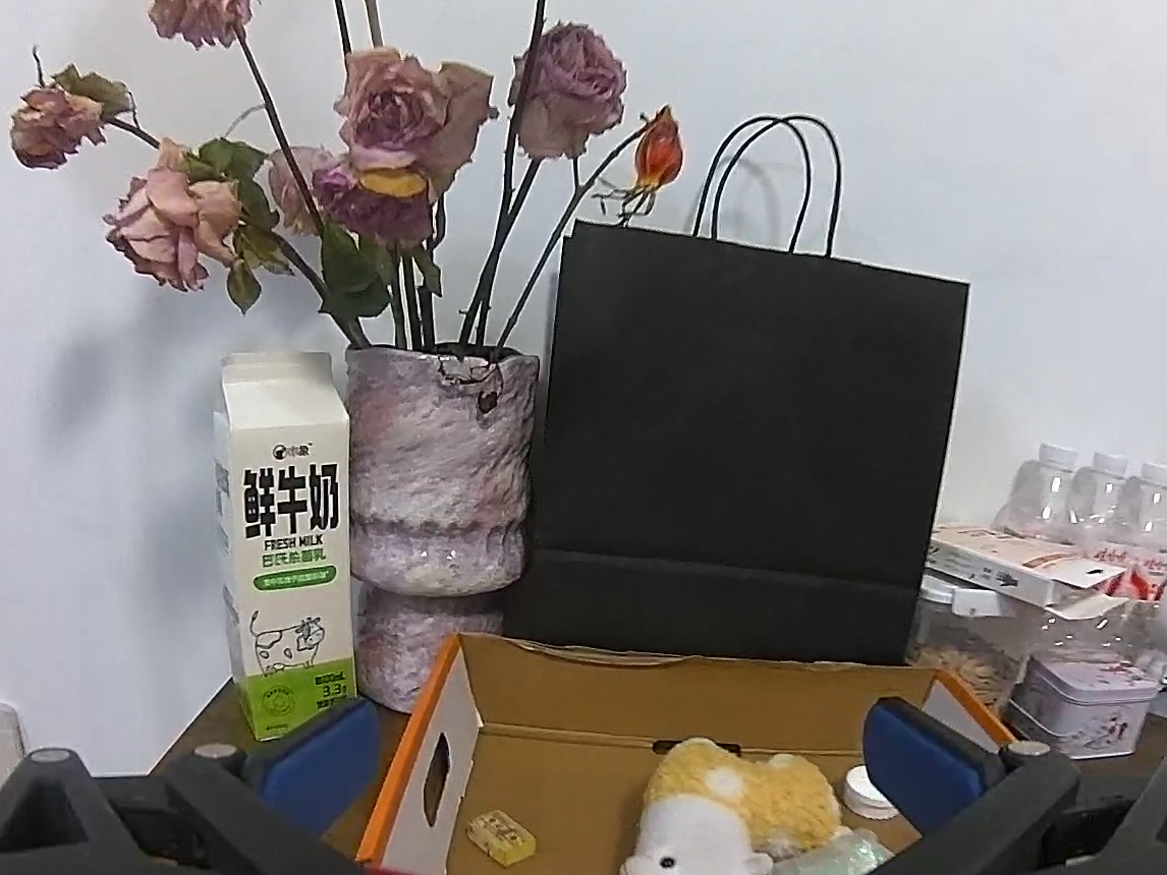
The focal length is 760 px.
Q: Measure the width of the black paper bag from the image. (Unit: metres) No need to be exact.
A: 0.25 m.
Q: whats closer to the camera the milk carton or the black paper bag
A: The milk carton.
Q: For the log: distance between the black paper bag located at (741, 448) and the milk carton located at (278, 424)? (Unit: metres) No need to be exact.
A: 0.27 m.
